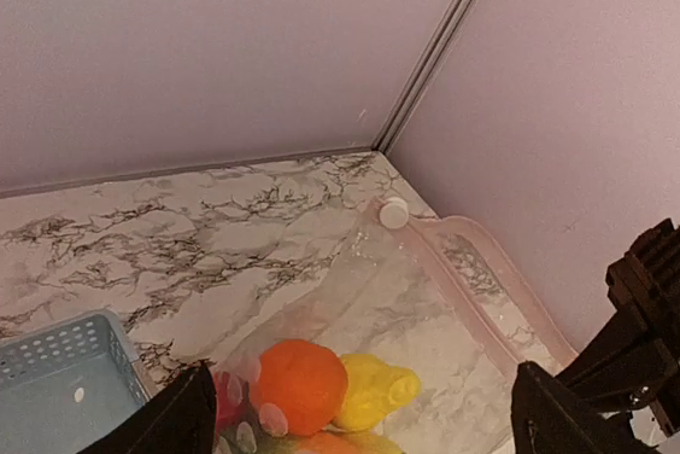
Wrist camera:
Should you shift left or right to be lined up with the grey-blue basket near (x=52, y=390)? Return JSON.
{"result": "left"}
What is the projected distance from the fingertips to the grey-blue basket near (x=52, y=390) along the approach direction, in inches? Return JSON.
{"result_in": 4.7}
